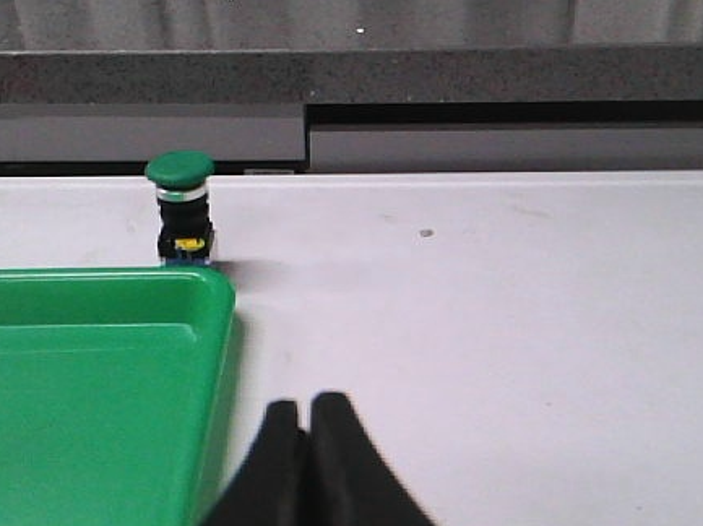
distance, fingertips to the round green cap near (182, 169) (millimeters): 337
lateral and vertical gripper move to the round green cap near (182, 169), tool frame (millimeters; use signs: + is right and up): [-71, -47]
